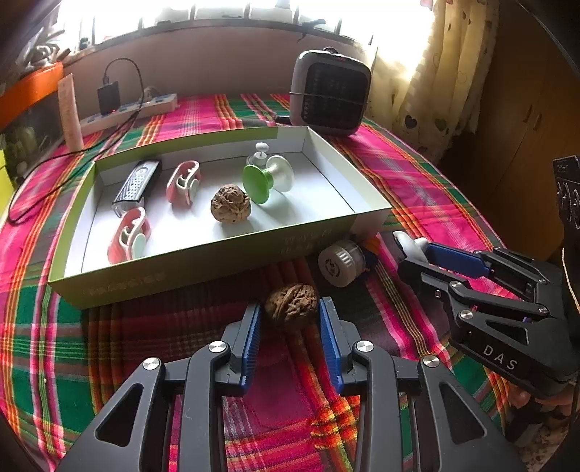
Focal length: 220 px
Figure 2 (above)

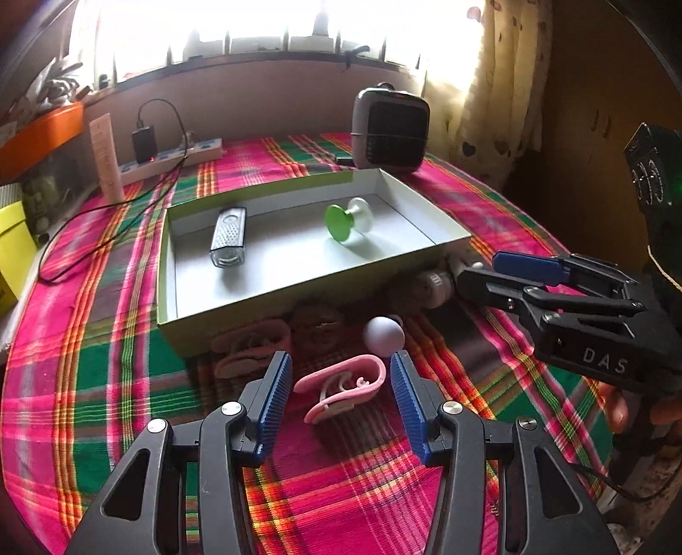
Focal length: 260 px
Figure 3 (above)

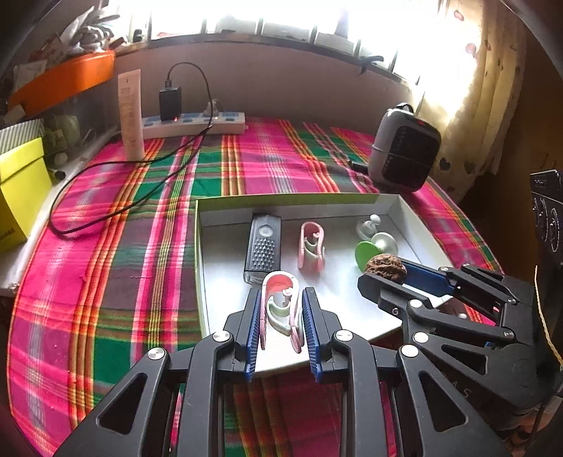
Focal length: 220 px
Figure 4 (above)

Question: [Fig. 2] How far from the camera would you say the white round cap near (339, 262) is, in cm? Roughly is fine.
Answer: 13 cm

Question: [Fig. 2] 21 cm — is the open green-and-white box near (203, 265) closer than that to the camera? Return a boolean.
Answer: True

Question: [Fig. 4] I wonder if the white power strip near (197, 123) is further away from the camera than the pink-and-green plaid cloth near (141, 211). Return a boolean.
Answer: True

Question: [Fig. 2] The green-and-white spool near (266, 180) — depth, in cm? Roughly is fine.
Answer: 16 cm

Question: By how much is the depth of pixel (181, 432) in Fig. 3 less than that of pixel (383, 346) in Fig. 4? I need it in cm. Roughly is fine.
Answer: 8 cm

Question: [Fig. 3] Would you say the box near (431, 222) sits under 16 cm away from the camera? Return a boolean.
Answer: False

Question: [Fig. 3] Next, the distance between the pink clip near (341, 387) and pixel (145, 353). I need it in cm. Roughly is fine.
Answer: 13 cm

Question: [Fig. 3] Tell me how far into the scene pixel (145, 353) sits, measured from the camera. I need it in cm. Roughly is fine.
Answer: 14 cm

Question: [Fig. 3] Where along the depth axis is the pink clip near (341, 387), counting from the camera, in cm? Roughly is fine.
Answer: 13 cm

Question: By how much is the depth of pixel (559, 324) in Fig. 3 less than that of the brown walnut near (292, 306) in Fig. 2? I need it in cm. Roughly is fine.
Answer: 4 cm

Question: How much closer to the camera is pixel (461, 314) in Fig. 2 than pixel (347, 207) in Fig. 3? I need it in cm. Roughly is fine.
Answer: 20 cm

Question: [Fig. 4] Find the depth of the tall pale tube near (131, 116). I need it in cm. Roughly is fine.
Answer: 22 cm

